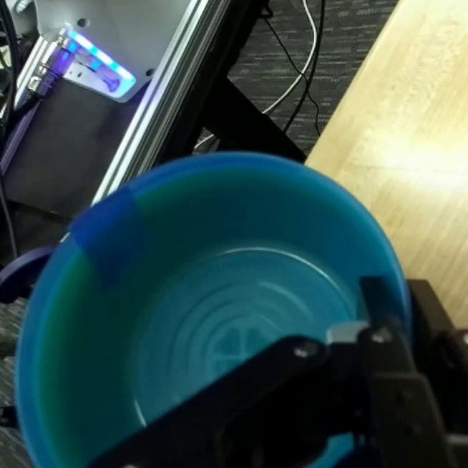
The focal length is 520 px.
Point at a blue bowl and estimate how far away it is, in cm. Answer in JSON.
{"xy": [232, 308], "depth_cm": 19.6}
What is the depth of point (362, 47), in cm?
159.3
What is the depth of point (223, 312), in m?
0.20
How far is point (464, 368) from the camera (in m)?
0.12
